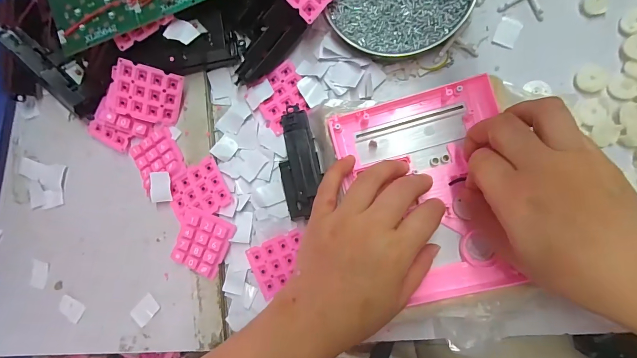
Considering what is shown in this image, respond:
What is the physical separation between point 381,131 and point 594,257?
0.543 feet

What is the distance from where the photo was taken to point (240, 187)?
1.040 feet

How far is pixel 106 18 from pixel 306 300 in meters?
0.295

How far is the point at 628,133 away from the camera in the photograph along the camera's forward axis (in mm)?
280

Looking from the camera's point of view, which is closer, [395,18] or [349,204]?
[349,204]

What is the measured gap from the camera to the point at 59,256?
342 mm

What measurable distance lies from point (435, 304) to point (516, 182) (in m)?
0.116

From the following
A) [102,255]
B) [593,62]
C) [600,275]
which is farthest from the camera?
[102,255]

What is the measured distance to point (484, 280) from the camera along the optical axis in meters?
0.260

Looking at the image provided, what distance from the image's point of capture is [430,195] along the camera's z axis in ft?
0.901

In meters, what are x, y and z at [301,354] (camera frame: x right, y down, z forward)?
(-0.011, 0.116, 0.214)

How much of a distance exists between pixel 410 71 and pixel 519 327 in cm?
24.2

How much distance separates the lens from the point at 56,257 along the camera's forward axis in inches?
13.51

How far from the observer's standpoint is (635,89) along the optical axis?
0.923 feet

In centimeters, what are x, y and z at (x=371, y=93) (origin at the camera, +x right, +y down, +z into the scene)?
(4.9, -8.0, 31.0)

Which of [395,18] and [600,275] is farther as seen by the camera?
[395,18]

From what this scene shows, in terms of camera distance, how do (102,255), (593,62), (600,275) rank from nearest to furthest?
1. (600,275)
2. (593,62)
3. (102,255)

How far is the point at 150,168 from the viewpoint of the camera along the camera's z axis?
12.65 inches

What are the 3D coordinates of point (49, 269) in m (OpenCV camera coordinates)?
(-0.290, 0.098, 0.342)

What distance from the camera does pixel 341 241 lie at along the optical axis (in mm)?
225

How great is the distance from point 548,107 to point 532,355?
0.271m

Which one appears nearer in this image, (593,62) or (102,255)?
(593,62)

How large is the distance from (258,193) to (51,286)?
25.0 cm
